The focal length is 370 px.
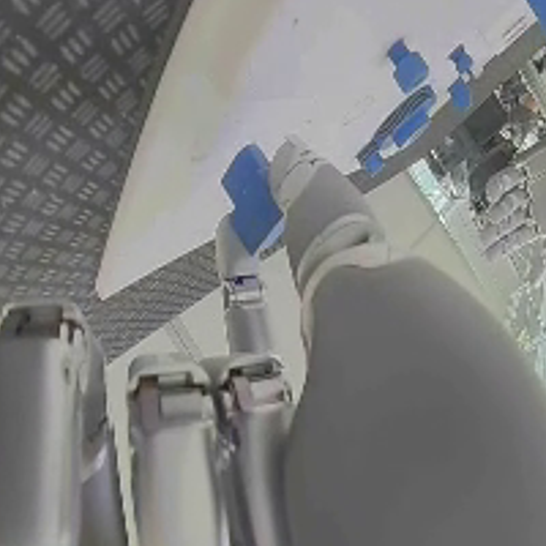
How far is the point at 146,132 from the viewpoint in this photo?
10.8 cm

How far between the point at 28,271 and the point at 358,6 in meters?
0.125

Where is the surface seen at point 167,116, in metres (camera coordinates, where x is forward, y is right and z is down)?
(0.104, -0.031, -0.037)

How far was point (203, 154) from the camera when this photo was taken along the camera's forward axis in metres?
0.138

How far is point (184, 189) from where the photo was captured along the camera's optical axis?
5.96 inches

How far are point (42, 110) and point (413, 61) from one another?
0.388 ft

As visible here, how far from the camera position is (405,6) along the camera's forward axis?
0.104 meters

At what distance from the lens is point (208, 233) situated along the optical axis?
221 millimetres

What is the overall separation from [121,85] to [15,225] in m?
0.046

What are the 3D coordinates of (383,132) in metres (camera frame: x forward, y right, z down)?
(0.277, 0.085, -0.091)

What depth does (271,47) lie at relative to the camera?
0.083m

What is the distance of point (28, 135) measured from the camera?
0.078 metres

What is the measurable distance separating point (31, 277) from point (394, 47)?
149 mm

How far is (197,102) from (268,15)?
0.040 meters

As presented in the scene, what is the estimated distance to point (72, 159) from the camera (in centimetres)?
9.7

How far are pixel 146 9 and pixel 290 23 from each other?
33 millimetres

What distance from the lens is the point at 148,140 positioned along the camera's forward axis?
0.358 feet

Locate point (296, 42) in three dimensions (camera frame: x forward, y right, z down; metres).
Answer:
(0.088, 0.005, -0.047)
